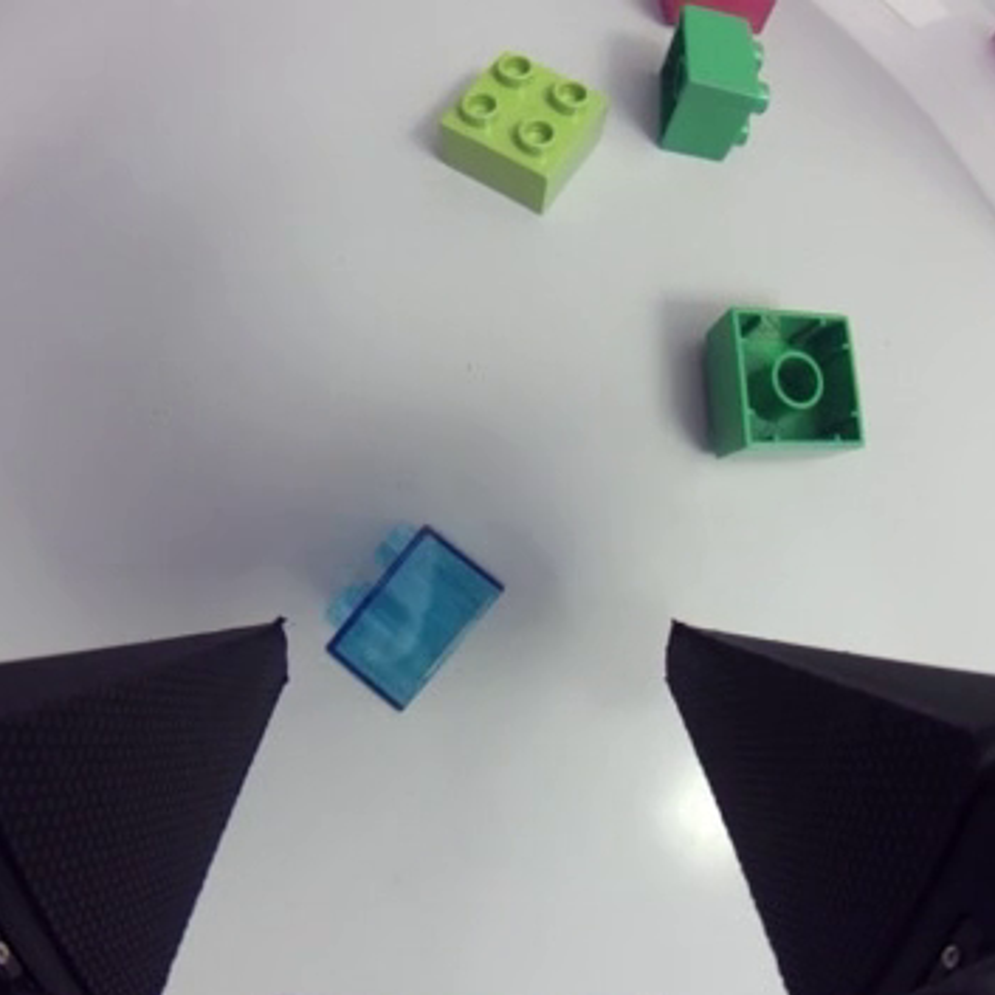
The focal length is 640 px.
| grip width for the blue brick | 0.020 m |
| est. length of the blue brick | 0.031 m |
